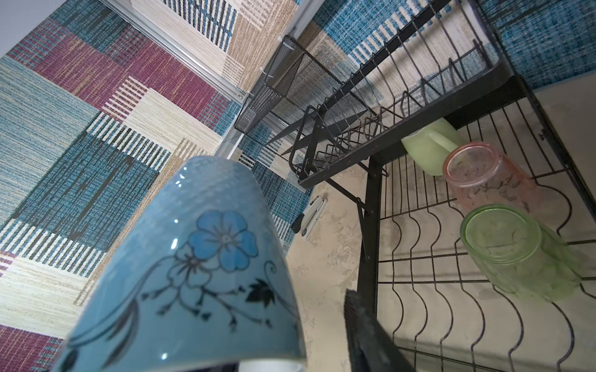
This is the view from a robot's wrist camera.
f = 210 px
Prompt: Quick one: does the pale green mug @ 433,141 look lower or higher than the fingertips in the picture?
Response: In the picture, the pale green mug @ 433,141 appears higher than the fingertips.

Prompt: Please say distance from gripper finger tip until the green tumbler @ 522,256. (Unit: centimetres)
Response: Something like 24.3 centimetres.

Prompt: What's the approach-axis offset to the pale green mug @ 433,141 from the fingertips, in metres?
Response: About 0.285 metres.

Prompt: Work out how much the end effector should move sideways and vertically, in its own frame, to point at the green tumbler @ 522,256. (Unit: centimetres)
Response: Move the gripper 21.7 centimetres to the right and 6.0 centimetres down.

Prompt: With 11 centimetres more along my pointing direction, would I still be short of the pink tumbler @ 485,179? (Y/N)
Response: Y

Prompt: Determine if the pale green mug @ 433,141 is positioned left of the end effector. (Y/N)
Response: N

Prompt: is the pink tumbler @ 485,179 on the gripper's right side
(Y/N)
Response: Y

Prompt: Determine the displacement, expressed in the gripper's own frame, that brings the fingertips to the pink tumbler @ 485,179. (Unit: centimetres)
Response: In the end effector's own frame, reaching the pink tumbler @ 485,179 takes a move of 23.3 centimetres to the right, 2.2 centimetres down and 17.2 centimetres forward.

